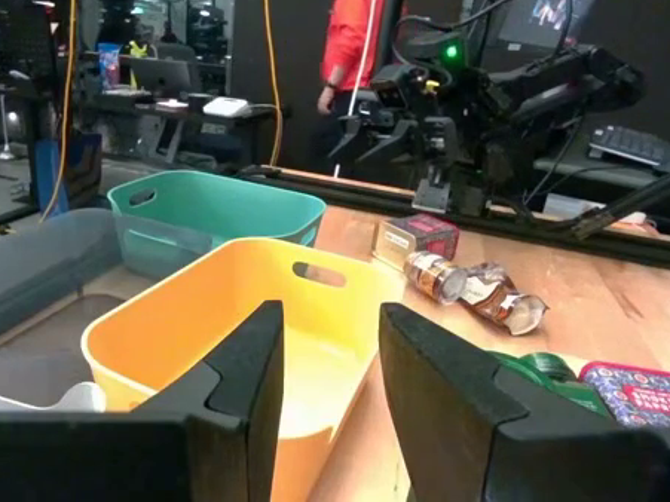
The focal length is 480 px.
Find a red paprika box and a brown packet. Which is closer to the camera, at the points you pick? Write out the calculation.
Red paprika box: pixel (646, 395), depth ≈ 31.5 cm
Brown packet: pixel (514, 309), depth ≈ 45.3 cm
Compare the depths: 31.5 < 45.3
Closer: red paprika box
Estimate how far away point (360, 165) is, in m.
0.57
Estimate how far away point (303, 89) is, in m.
2.77
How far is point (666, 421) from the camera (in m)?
0.29
